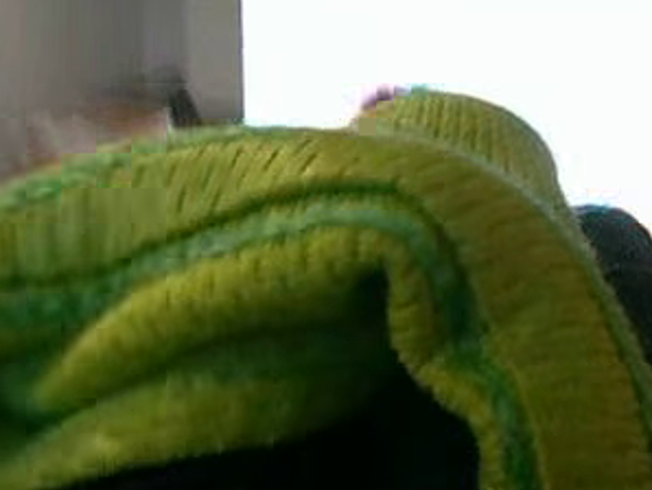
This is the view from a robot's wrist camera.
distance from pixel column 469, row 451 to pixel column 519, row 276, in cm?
1.4 centimetres
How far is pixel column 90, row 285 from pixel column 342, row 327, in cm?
1.7 centimetres
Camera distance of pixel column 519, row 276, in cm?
5.4 centimetres
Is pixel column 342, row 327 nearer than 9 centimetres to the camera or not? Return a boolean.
True
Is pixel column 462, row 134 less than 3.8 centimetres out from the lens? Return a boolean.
False
